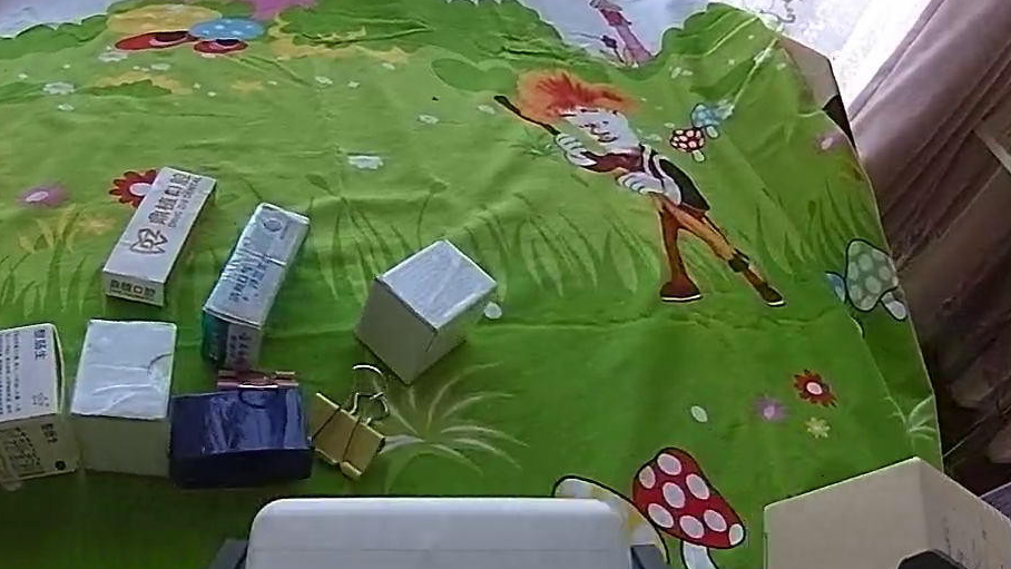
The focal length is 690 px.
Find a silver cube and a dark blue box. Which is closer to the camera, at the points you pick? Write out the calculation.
Silver cube: at (427, 305), depth ≈ 27.4 cm
Dark blue box: at (239, 437), depth ≈ 23.2 cm
Depths: 23.2 < 27.4
Closer: dark blue box
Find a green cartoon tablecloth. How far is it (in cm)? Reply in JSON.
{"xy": [562, 227], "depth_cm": 40.1}
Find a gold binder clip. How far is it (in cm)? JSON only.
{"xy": [349, 437], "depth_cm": 26.0}
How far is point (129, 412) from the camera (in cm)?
20.6
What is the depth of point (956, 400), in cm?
138.9
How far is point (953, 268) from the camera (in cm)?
124.7
